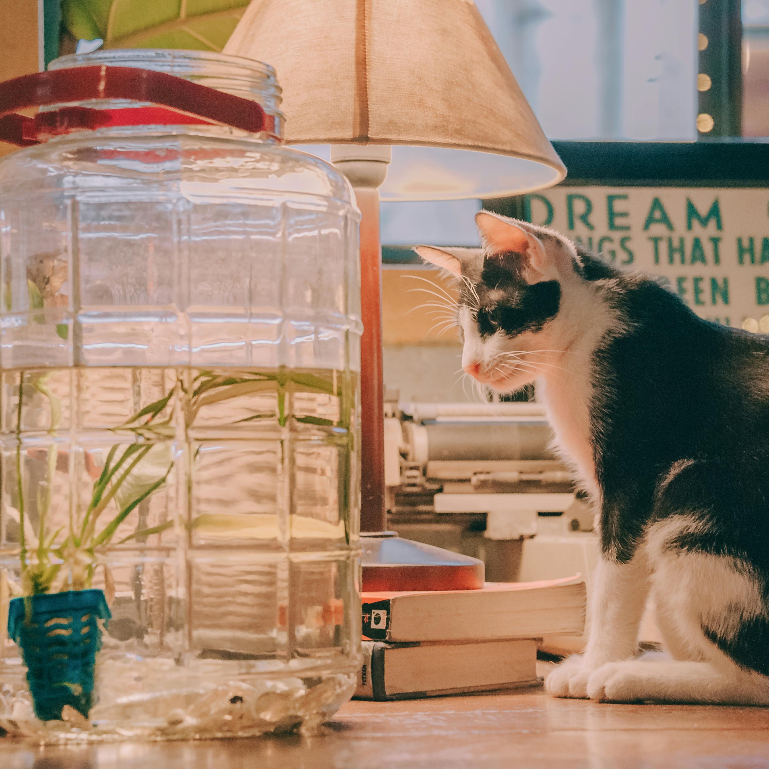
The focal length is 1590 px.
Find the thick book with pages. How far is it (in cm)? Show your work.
Location: (476, 613)
Edge pixels: (361, 617), (582, 606)
Apparent size = √((582 − 361)² + (617 − 606)²) = 221 px
Actual size ≈ 15.0 cm
Depth = focal length × actual size ÷ apparent size = 1590 × 15.0 ÷ 221 = 107.9 cm
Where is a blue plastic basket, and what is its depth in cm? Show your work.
Location: (59, 647)
Edge pixels: (59, 593), (59, 719)
Apparent size = 719 − 593 = 126 px
Actual size ≈ 6.6 cm
Depth = focal length × actual size ÷ apparent size = 1590 × 6.6 ÷ 126 = 83.3 cm
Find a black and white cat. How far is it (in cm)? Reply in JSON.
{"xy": [695, 483], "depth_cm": 108.2}
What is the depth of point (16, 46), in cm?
133.3
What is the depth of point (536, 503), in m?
1.423
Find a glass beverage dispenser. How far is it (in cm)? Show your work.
Location: (159, 408)
Edge pixels: (149, 51), (168, 737)
Apparent size = √((168 − 149)² + (737 − 51)²) = 686 px
Actual size ≈ 39.1 cm
Depth = focal length × actual size ÷ apparent size = 1590 × 39.1 ÷ 686 = 90.6 cm
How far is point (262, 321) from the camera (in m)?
0.924
